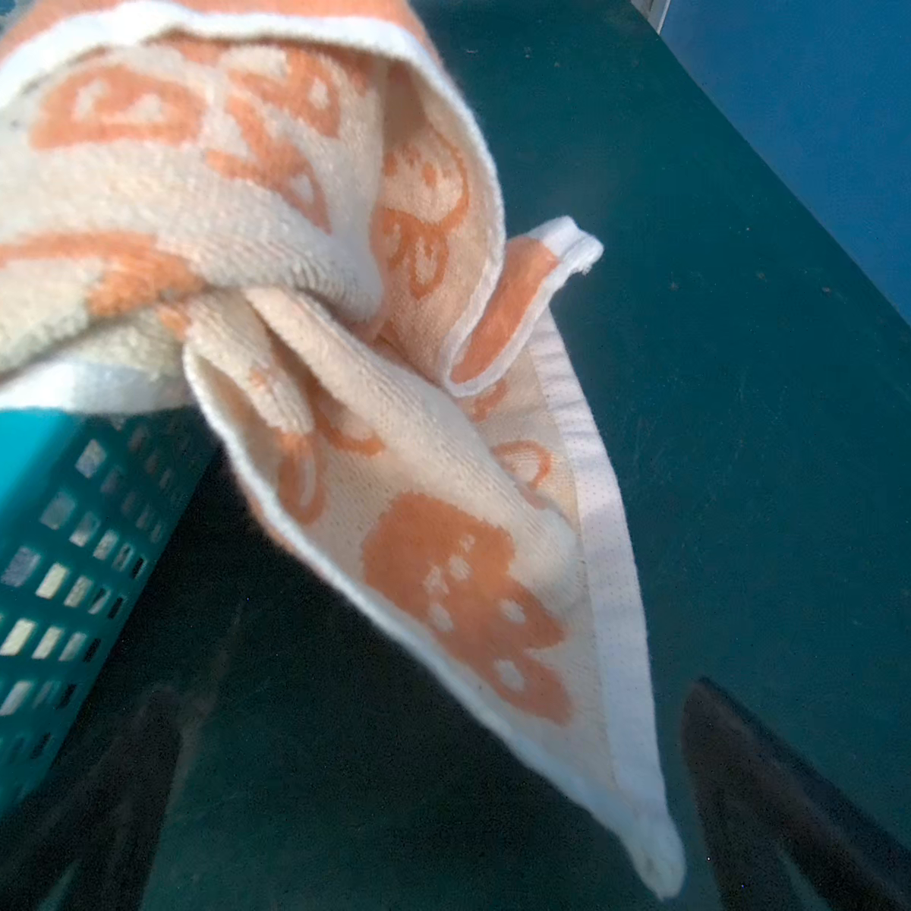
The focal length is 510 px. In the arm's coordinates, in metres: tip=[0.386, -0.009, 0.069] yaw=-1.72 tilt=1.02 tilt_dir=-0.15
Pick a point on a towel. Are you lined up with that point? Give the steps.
Towel: pixel (193, 206)
Where the gripper would land if lowered straight down: (411, 734)
Offset right in the image ≈ -0.030 m
Offset up in the image ≈ 0.057 m
Image right, in the arm's axes = (cos(yaw), sin(yaw)) = (cos(-1.72), sin(-1.72)) = (-0.149, -0.989)
Image up, in the arm's axes = (-sin(yaw), cos(yaw)) = (0.989, -0.149)
Move = offset right × image right + offset up × image up = -0.030 × (-0.149, -0.989) + 0.057 × (0.989, -0.149) = (0.061, 0.021) m
Goal = tip + move = (0.386, -0.009) + (0.061, 0.021) = (0.447, 0.012) m
Distance to move = √(0.061² + 0.021²) = 0.065 m
Lined up (within 0.02 m)? 0.065 ≥ 0.02, so no
